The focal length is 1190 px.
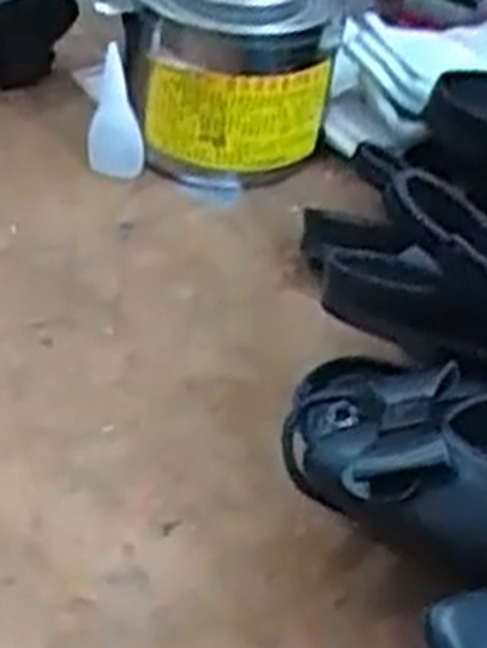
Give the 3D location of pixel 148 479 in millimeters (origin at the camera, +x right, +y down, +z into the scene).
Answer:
(-47, 76, 579)

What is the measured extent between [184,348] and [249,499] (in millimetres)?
113

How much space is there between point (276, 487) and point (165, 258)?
18.3cm

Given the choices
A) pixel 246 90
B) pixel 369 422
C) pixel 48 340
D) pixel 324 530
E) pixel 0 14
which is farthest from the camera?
pixel 0 14

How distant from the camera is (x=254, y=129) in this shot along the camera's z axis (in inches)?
28.72

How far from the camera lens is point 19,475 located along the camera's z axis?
57.3 centimetres

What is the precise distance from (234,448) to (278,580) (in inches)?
3.42

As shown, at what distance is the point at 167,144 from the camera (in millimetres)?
746

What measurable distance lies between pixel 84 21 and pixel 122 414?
0.353 meters

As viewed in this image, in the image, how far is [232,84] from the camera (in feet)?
2.336

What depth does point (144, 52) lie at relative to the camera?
2.412ft

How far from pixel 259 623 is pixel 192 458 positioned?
10.3cm

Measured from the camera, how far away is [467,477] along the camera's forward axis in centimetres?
45.7

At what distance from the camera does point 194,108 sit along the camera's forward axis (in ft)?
2.379

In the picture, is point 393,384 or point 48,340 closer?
point 393,384

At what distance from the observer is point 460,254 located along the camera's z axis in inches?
21.00

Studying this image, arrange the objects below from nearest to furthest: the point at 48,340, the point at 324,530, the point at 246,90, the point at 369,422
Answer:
the point at 369,422 < the point at 324,530 < the point at 48,340 < the point at 246,90

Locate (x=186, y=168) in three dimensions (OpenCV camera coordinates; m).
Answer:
(-0.036, -0.096, 0.754)

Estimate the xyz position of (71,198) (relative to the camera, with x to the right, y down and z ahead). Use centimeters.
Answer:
(-10.7, -7.8, 74.1)

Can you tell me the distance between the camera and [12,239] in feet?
2.331

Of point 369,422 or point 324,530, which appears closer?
point 369,422

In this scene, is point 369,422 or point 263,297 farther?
point 263,297

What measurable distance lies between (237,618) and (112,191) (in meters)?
0.324
